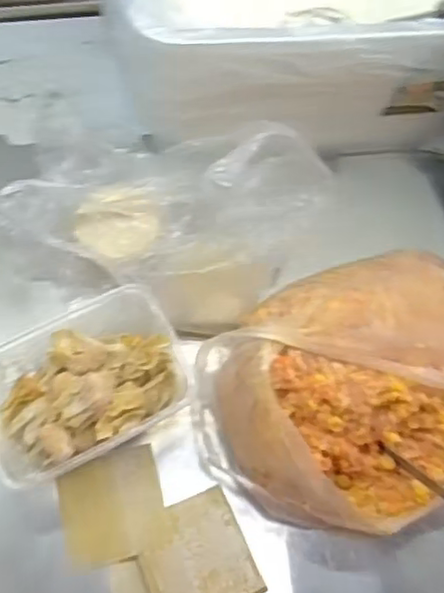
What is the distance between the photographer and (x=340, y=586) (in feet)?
1.757

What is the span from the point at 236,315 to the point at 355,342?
11.7 cm

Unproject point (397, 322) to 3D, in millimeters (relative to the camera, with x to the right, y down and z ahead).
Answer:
(135, 18, 520)

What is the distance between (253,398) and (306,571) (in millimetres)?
145

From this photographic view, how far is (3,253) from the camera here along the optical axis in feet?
1.916

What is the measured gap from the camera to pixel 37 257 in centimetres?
58.8

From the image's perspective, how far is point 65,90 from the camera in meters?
0.659

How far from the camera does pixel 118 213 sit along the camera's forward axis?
564 mm

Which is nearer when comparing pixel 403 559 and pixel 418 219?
pixel 403 559

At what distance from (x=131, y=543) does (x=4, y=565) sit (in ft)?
0.345

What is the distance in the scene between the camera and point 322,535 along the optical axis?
542mm

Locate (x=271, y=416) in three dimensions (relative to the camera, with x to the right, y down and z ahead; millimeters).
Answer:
(35, 86, 491)

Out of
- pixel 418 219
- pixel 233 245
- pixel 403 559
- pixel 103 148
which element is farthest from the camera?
pixel 418 219

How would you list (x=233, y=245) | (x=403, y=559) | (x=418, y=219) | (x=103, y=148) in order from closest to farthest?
(x=233, y=245)
(x=403, y=559)
(x=103, y=148)
(x=418, y=219)

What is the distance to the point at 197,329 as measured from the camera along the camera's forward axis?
0.568 meters

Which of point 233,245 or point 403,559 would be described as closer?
point 233,245

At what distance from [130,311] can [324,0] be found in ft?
1.385

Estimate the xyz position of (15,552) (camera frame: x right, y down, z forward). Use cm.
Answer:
(-16.7, 20.4, 52.5)

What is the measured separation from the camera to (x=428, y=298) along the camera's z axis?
51.8 centimetres

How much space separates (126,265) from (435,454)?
28.4 cm

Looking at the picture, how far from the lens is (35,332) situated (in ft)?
1.725

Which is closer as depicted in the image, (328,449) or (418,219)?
(328,449)

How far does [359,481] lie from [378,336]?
118 mm
